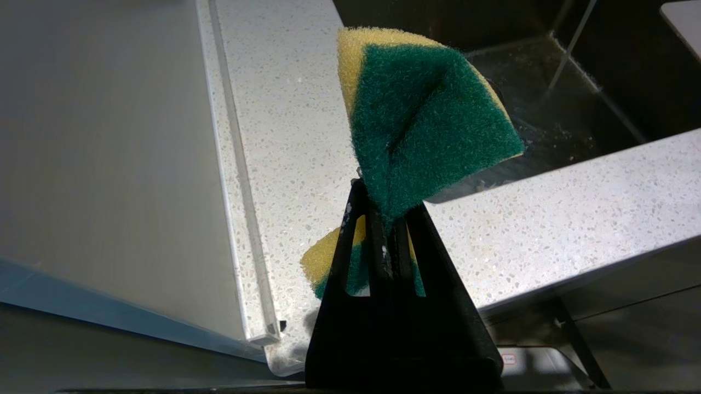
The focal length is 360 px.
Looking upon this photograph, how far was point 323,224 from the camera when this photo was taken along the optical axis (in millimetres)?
331

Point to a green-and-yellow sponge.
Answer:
(421, 120)

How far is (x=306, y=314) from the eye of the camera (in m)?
0.29

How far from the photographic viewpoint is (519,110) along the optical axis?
67.1 centimetres

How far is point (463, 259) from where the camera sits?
31.1cm

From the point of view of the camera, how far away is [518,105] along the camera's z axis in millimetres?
679

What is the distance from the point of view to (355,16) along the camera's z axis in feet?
1.96
